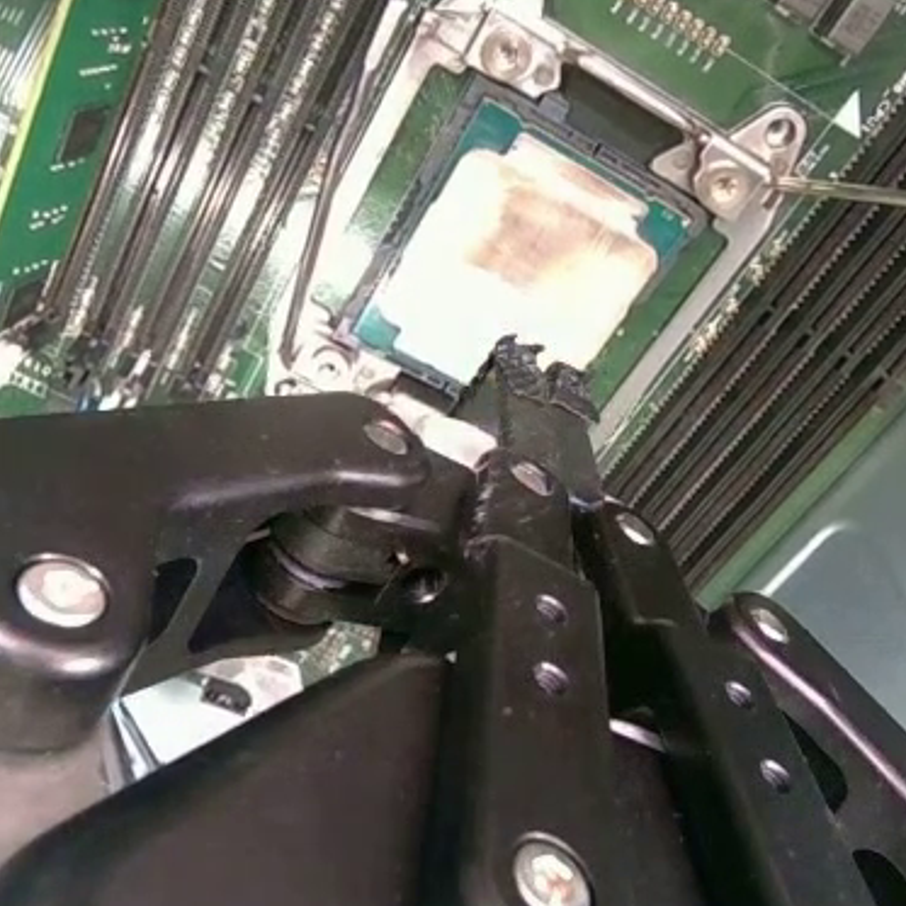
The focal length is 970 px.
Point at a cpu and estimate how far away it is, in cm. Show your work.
Pixel: (521, 244)
Opposite edges: (450, 382), (587, 170)
Apparent size = √((587 - 450)² + (382 - 170)²) = 252 px
Real size ≈ 4.9 cm
Distance = focal length · real size / apparent size = 970 · 4.9 / 252 = 18.9 cm
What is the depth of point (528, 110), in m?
0.170
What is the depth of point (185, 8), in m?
0.162
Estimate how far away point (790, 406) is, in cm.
20.4
